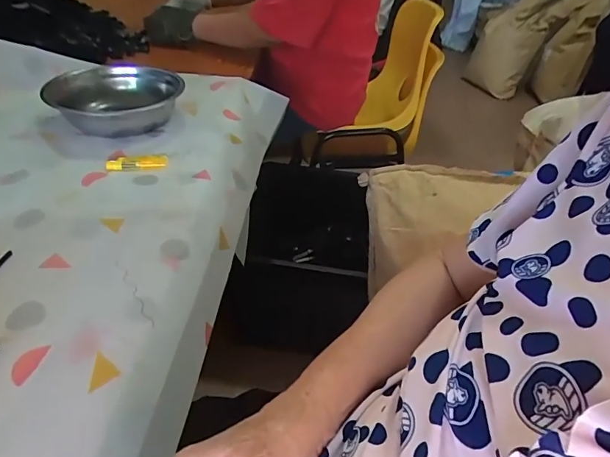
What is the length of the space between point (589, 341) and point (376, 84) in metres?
1.13

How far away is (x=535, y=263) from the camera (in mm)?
224

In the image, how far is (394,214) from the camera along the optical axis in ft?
2.24

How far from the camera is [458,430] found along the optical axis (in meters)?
0.21

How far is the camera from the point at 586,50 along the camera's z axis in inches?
82.72

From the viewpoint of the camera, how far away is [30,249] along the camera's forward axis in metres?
0.45

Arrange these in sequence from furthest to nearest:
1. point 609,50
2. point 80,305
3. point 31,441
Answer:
point 609,50 → point 80,305 → point 31,441

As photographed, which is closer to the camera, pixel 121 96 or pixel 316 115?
pixel 121 96

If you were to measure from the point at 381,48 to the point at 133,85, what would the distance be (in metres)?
0.91

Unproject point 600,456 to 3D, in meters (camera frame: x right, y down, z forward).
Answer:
(0.099, 0.076, 0.136)

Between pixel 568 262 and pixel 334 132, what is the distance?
99.7cm

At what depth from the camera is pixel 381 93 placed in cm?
123.8

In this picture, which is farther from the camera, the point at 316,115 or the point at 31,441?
the point at 316,115

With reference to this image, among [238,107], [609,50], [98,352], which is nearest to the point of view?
[98,352]

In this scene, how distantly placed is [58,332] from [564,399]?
380mm

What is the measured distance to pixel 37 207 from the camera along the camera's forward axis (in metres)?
0.51

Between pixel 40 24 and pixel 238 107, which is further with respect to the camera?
pixel 40 24

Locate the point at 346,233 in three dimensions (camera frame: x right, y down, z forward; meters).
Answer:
(0.115, 0.014, 1.133)

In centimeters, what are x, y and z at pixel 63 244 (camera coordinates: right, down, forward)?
(-26.2, 1.8, 45.9)

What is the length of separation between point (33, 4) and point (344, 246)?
973mm

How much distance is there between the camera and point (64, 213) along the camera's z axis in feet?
1.66

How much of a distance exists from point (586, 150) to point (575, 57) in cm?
254.5

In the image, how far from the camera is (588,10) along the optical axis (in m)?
2.11
